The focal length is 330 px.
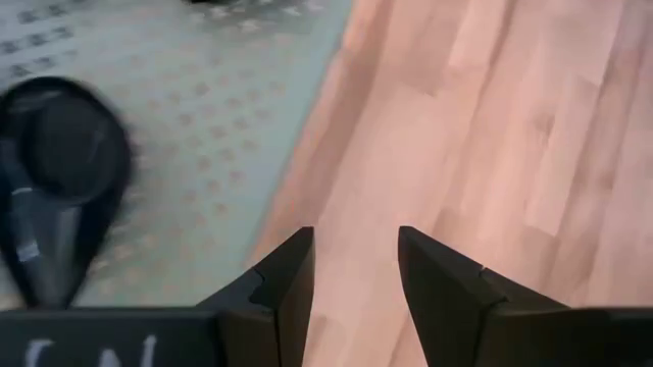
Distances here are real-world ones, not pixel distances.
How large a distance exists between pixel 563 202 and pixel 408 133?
0.625 feet

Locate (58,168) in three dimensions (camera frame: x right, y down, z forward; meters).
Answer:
(-0.105, -0.007, 0.126)

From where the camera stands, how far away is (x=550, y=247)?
34.8cm

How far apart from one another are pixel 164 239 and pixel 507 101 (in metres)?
0.361

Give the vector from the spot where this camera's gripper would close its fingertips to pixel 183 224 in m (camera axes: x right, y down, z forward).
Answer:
(-0.076, -0.002, 0.039)

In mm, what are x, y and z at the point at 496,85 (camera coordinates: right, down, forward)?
(183, -111, 359)

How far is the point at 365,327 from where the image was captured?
12.00 inches

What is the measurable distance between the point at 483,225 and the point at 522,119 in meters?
0.128

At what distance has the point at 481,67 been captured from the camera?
35.8 centimetres

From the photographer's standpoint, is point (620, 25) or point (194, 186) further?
point (620, 25)

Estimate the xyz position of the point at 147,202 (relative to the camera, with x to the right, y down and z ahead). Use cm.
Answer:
(-8.1, 0.7, 14.7)

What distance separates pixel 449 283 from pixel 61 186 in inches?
5.56

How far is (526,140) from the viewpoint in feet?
1.173

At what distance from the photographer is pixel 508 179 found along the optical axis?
0.348 meters

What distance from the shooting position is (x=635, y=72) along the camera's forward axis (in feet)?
1.291

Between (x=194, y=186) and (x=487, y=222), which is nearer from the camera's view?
(x=194, y=186)

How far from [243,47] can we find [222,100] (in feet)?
0.093

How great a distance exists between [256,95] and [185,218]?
0.220 ft

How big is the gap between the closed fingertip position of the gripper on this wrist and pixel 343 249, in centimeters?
20.4

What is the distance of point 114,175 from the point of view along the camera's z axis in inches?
5.15

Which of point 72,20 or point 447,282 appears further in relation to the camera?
point 72,20

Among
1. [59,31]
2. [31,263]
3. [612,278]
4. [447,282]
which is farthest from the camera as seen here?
[612,278]

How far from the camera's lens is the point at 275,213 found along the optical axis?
304mm

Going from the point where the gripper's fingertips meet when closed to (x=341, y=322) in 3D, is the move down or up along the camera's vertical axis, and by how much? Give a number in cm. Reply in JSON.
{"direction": "down", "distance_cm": 10.5}

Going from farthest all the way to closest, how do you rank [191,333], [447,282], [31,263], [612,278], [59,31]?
[612,278] > [59,31] > [31,263] > [447,282] > [191,333]

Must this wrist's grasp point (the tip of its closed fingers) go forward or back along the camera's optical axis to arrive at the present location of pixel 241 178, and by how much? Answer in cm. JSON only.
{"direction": "forward", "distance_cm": 4.6}

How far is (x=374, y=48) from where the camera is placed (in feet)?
1.112
